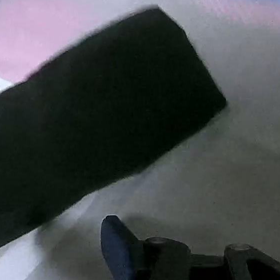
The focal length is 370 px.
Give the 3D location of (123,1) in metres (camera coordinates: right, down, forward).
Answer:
(-0.010, -0.114, 0.293)

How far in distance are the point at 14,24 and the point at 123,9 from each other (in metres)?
0.134

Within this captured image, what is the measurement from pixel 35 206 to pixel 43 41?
0.165 meters

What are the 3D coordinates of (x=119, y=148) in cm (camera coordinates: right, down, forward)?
(-1.1, 0.5, 19.6)

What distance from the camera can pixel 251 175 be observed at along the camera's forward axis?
0.539 ft

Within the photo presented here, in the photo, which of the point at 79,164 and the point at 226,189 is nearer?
the point at 226,189

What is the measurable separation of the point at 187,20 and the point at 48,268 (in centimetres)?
17.9

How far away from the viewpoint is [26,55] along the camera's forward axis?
30.3cm

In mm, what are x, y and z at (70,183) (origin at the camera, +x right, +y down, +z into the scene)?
(-37, 23, 197)

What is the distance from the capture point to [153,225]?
6.57 inches

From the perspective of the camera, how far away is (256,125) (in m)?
0.178

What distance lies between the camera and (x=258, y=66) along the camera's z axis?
19.9 cm

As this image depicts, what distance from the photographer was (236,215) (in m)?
0.155

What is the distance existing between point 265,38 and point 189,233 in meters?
0.123

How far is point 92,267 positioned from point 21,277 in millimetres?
39

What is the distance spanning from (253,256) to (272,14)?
177mm

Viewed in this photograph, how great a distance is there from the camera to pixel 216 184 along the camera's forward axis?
168 millimetres

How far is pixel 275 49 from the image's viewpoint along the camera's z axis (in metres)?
0.201

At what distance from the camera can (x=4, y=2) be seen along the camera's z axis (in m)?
0.405
